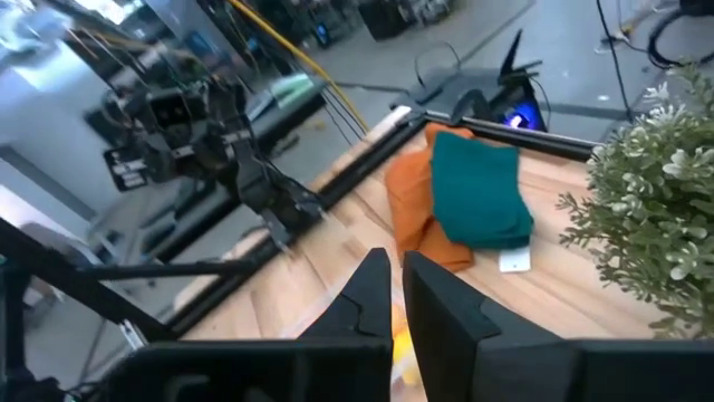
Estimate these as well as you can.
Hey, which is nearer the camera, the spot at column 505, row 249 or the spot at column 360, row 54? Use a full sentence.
Depth-wise, of the spot at column 505, row 249 and the spot at column 360, row 54, the nearer is the spot at column 505, row 249.
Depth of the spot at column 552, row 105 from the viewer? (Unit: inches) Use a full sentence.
The spot at column 552, row 105 lies at roughly 83.6in from the camera.
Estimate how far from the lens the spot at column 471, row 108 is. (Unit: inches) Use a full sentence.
The spot at column 471, row 108 has a depth from the camera of 29.2in.
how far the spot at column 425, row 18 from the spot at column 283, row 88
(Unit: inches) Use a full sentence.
The vector from the spot at column 425, row 18 to the spot at column 283, row 88 has a length of 168.7in.
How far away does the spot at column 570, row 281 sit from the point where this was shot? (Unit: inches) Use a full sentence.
By my estimate, the spot at column 570, row 281 is 15.4in from the camera.
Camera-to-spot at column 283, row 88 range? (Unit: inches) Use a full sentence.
The spot at column 283, row 88 has a depth from the camera of 42.5in.
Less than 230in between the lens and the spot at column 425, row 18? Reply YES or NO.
YES.
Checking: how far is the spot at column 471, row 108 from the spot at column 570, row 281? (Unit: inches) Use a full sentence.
The Euclidean distance from the spot at column 471, row 108 to the spot at column 570, row 281 measures 17.6in.
